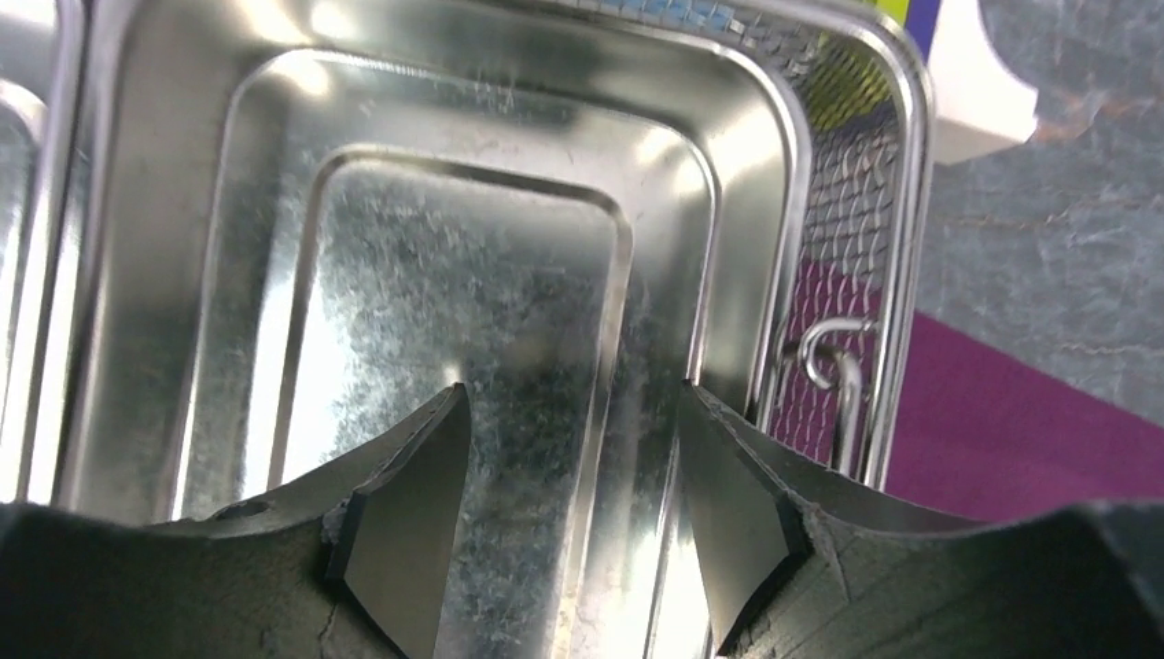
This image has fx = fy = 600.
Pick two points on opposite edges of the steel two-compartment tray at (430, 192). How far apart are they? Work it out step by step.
Real span ≈ 16.0 cm
Edge pixels: (80, 303), (771, 347)
Span in the image = √((771 − 80)² + (347 − 303)²) = 692 px
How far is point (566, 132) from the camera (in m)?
0.17
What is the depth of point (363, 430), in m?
0.17
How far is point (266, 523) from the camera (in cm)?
6.4
